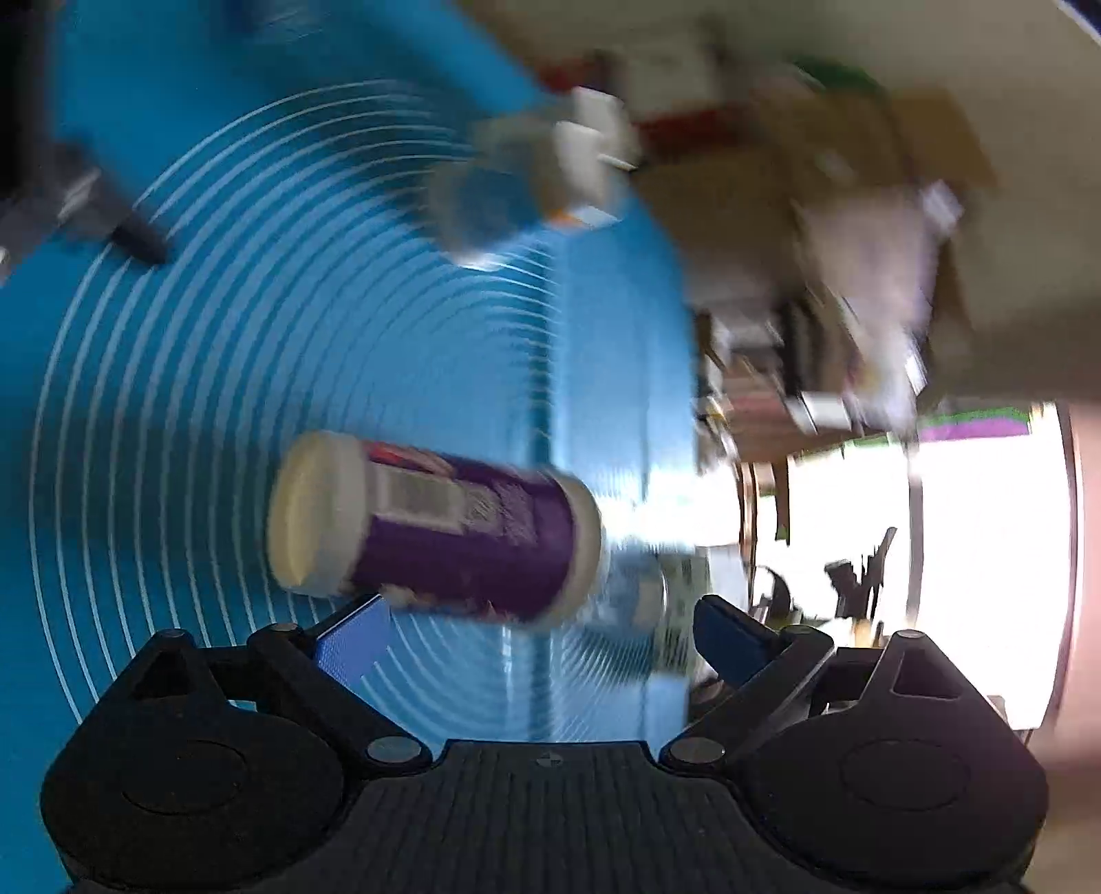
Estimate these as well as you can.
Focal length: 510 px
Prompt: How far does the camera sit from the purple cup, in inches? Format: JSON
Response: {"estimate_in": 6.3}

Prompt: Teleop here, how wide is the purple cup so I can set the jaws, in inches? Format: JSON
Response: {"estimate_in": 2.1}

